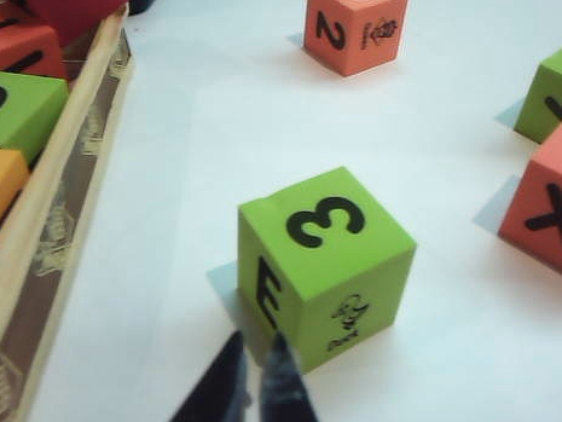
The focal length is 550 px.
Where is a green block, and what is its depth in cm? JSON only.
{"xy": [326, 256], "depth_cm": 19.5}
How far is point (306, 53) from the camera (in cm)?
40.6
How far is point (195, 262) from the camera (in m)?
0.25
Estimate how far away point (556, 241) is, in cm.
25.7
